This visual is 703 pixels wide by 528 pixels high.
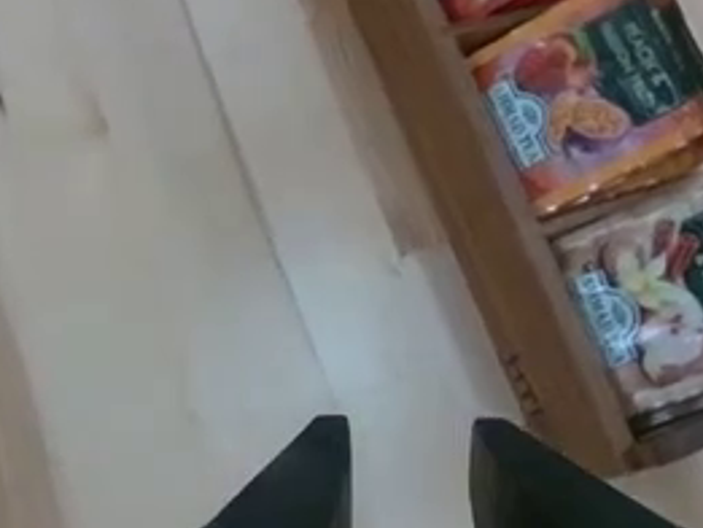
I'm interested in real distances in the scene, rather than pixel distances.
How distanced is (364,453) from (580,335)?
83 mm

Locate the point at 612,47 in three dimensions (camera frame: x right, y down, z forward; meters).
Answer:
(0.088, -0.073, 0.301)

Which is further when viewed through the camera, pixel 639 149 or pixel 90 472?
pixel 639 149

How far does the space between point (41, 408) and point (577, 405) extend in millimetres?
173

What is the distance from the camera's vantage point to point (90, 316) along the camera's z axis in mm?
290

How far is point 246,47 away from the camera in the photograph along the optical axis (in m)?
0.339

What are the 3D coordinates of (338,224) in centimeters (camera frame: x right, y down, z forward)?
(-0.5, -1.4, 32.5)

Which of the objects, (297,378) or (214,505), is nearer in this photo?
(214,505)

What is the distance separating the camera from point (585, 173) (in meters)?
0.300

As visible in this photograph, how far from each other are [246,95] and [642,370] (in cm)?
17.2

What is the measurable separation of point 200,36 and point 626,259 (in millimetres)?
176

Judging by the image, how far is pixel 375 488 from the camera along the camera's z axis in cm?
29.7

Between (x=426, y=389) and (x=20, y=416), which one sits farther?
(x=426, y=389)

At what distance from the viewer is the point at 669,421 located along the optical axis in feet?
0.927

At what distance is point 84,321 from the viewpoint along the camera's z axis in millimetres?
289

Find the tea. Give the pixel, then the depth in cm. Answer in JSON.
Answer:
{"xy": [623, 90], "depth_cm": 29.8}

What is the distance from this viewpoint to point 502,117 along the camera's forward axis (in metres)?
0.311

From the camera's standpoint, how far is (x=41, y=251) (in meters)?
0.293
